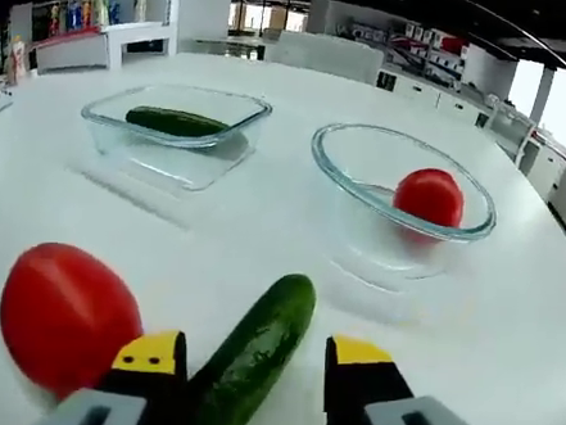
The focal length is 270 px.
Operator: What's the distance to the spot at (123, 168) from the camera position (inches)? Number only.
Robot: 9.6
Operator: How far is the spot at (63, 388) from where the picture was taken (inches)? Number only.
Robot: 2.5
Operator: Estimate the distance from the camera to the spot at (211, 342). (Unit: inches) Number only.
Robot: 5.2
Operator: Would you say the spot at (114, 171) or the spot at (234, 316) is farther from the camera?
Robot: spot at (114, 171)
